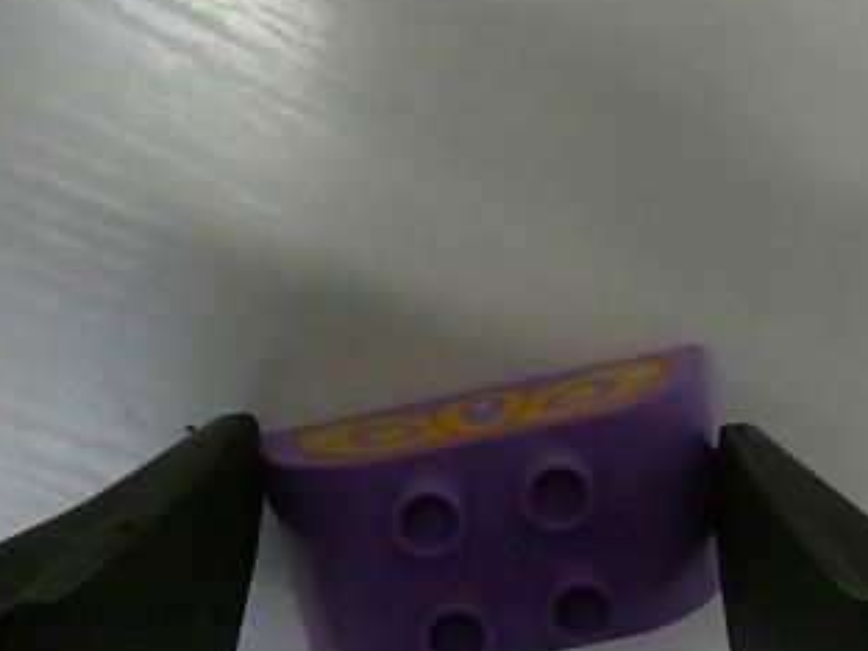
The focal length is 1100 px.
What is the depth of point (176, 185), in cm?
14.1
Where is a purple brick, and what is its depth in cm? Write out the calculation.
Pixel: (513, 521)
Edge pixels: (290, 567), (706, 481)
Apparent size = √((706 - 290)² + (567 - 481)²) = 425 px
Actual size ≈ 5.4 cm
Distance = focal length · actual size / apparent size = 1100 · 5.4 / 425 = 14.0 cm
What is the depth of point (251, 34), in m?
0.138
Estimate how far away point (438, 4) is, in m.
0.139
